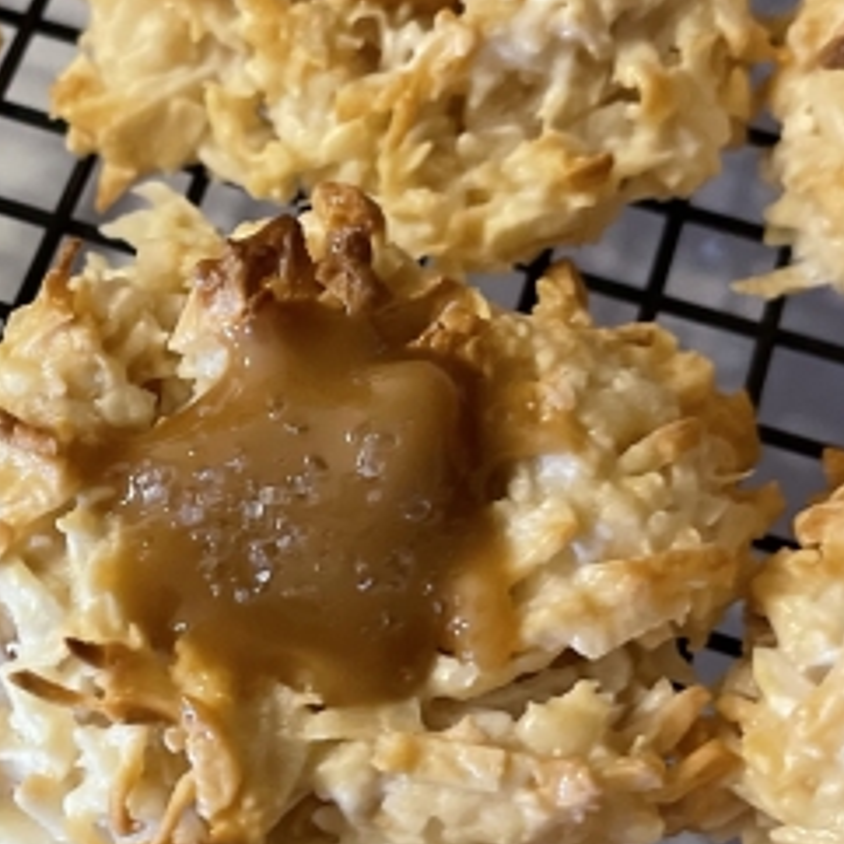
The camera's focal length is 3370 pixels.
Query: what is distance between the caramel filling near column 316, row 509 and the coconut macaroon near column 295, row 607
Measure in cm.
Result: 0.6 cm.
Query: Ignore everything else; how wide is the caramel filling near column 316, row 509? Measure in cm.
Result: 2.5 cm.
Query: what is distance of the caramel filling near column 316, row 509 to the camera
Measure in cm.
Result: 20.1 cm.
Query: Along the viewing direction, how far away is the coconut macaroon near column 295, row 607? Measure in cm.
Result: 20.1 cm.
